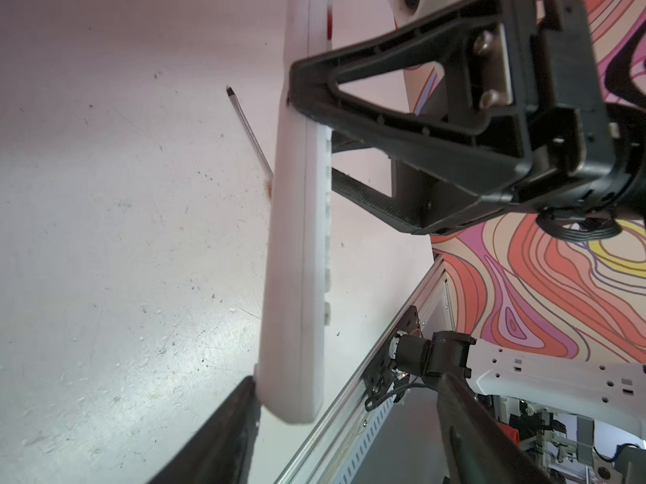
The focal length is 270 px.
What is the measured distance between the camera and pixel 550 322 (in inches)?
23.47

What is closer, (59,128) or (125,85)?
(59,128)

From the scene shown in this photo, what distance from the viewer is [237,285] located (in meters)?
0.288

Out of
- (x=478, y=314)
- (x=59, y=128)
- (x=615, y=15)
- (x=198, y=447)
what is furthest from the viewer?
(x=478, y=314)

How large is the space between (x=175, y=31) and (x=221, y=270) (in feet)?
0.661

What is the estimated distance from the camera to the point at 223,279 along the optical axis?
0.278 metres

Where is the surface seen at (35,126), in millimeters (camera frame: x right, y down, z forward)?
(-181, -69, 192)

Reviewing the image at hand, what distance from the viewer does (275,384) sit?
83 mm

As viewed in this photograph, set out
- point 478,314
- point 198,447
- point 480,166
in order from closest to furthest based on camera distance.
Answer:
point 198,447
point 480,166
point 478,314

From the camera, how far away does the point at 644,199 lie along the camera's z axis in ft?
0.383

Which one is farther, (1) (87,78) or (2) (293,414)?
(1) (87,78)

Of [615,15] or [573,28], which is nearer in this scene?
[573,28]

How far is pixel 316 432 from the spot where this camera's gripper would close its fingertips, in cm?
33.3

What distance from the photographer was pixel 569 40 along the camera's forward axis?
0.278 ft

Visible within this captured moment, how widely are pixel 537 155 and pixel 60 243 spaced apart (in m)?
0.275

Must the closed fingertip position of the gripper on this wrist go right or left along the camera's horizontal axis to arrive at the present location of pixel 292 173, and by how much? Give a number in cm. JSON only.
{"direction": "left", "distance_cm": 1.9}

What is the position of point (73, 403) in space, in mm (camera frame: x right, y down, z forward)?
(-168, 102, 204)

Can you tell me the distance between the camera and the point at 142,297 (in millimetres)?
232

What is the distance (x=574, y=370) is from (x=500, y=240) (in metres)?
0.347

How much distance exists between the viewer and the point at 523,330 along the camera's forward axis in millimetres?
647

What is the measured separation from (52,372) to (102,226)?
9.3 cm

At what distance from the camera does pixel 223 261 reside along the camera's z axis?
10.93 inches

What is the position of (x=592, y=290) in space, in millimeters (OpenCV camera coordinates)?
(567, 96, 515)

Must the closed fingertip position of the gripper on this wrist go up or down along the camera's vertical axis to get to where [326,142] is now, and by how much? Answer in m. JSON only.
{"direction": "up", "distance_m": 0.083}

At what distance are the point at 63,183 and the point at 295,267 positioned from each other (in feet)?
0.670

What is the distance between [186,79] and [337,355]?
35.6 cm

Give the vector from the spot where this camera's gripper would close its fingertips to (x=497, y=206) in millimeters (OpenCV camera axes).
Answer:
(64, -64, 12)
